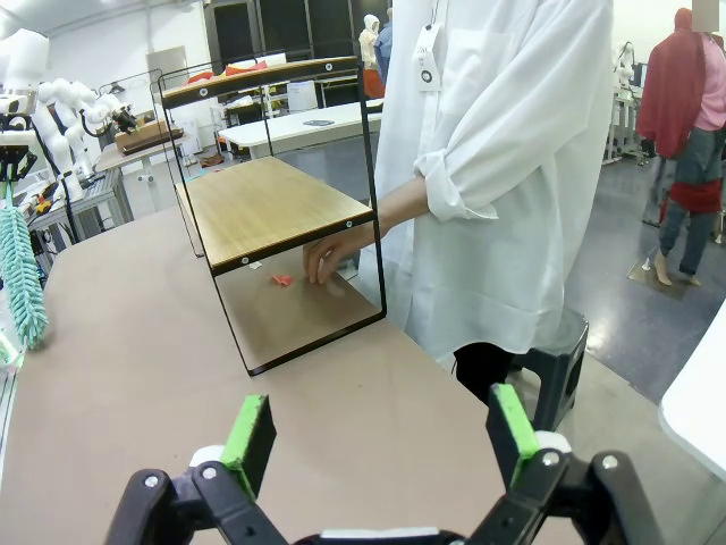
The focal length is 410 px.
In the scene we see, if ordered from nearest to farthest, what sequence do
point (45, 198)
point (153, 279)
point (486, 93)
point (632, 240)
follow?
1. point (486, 93)
2. point (153, 279)
3. point (45, 198)
4. point (632, 240)

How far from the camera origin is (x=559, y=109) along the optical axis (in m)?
0.40

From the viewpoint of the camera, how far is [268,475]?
0.37 metres

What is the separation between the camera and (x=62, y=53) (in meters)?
3.99

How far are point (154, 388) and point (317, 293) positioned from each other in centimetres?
28.8

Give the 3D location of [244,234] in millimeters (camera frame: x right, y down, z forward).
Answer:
(-141, -59, 467)

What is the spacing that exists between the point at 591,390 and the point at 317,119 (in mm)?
1848

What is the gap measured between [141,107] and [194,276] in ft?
19.53

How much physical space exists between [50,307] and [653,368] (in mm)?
2016

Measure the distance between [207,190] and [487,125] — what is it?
0.46 metres

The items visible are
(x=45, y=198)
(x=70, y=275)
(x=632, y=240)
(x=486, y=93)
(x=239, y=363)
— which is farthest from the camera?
(x=632, y=240)

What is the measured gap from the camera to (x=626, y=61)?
3.16 metres

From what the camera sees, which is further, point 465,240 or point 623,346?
point 623,346

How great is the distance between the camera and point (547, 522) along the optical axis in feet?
0.97

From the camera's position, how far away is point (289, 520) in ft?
1.08

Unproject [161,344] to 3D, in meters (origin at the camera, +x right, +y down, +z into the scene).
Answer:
(-0.306, 0.091, 0.562)

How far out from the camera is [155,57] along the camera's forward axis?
15.954ft

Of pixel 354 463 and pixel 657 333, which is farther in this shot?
pixel 657 333

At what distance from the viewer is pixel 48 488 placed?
341mm

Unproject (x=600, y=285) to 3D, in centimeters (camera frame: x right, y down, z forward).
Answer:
(124.1, 0.6, 189.1)

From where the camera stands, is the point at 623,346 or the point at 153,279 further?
the point at 623,346

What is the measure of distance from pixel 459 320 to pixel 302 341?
0.877 ft

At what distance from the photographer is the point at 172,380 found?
19.55 inches
